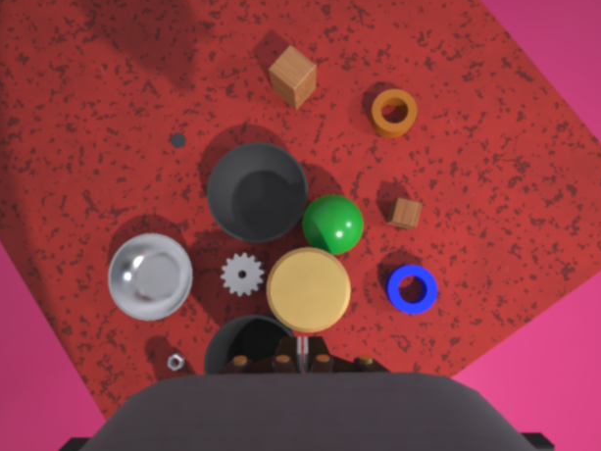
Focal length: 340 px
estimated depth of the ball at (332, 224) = 35 cm
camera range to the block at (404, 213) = 38 cm
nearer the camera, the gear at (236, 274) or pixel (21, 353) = the gear at (236, 274)
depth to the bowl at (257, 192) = 42 cm
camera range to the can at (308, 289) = 30 cm
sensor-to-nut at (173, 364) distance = 40 cm
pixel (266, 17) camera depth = 44 cm
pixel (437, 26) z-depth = 43 cm
